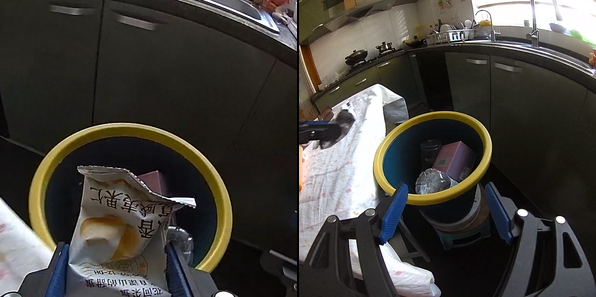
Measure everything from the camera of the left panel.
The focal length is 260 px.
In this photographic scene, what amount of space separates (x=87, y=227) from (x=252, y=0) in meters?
1.066

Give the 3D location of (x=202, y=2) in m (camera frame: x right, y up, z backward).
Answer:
(0.130, 0.334, -0.516)

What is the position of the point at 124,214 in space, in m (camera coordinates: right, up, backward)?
(-0.010, -0.029, -0.111)

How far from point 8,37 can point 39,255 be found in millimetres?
743

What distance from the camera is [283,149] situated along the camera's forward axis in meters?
0.625

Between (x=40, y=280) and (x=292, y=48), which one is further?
(x=292, y=48)

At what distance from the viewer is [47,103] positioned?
2.674 ft

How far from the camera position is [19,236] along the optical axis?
0.174 meters

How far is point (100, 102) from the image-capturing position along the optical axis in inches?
29.20

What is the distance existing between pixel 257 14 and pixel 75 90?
0.607m

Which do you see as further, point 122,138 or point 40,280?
point 122,138

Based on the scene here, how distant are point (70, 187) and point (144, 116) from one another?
429 mm

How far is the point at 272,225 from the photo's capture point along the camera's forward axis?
2.703 ft

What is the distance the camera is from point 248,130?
0.633 meters

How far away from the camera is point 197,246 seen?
29.4 centimetres

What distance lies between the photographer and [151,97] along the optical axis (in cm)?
67.5

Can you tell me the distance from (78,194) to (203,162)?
0.174 metres

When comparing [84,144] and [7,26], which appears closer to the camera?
[84,144]

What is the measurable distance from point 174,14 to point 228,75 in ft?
0.589

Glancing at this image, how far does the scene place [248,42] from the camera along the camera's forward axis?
19.47 inches

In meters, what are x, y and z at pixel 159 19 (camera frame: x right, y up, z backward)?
(0.033, 0.288, -0.527)

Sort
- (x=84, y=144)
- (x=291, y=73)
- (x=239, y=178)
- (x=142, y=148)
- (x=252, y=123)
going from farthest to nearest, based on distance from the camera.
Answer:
(x=239, y=178)
(x=252, y=123)
(x=291, y=73)
(x=142, y=148)
(x=84, y=144)

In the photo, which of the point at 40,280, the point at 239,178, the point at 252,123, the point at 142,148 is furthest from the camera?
the point at 239,178
